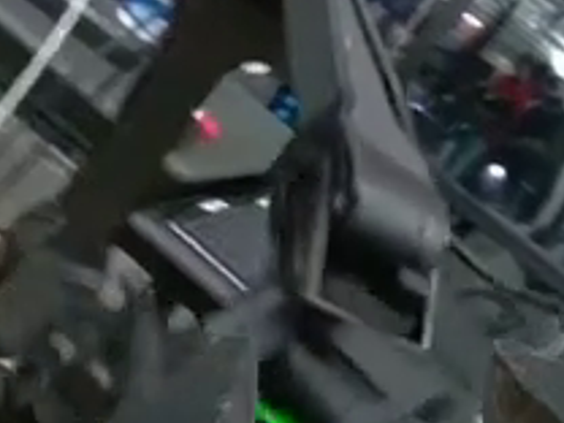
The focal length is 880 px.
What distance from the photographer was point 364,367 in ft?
1.159

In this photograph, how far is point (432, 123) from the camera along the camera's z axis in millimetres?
3653

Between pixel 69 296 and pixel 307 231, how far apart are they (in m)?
0.260

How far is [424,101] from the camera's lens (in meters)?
3.644

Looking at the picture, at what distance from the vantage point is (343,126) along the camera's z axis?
0.416 m

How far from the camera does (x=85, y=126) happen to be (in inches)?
41.96

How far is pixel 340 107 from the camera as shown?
427 millimetres

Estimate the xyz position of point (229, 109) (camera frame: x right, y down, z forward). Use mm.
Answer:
(-79, -151, 1309)

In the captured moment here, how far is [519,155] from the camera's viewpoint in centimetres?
360.8

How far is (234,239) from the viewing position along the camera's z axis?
44.52 inches

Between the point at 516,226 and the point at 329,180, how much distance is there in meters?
3.400

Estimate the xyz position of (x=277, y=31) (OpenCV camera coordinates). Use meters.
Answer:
(-0.003, -0.113, 0.555)

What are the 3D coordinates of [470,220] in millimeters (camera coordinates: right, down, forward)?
(789, 40, 3681)

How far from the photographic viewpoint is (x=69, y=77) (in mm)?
1075
